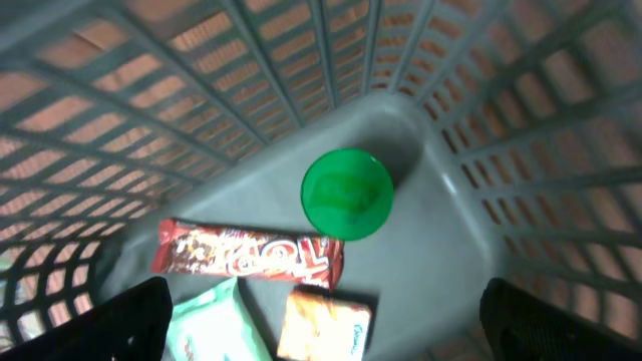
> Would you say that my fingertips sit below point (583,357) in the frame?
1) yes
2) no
2
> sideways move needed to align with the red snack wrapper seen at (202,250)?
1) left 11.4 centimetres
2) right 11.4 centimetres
1
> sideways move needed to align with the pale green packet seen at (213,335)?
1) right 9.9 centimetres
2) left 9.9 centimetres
2
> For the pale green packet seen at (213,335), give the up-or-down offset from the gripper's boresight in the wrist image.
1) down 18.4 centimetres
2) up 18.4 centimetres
1
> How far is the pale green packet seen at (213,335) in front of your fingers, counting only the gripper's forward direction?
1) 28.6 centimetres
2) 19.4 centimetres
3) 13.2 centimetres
3
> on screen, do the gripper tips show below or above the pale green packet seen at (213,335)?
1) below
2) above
2
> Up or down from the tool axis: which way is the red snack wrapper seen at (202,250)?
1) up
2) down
2
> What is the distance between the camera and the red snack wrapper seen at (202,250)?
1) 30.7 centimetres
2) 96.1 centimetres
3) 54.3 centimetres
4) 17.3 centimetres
1
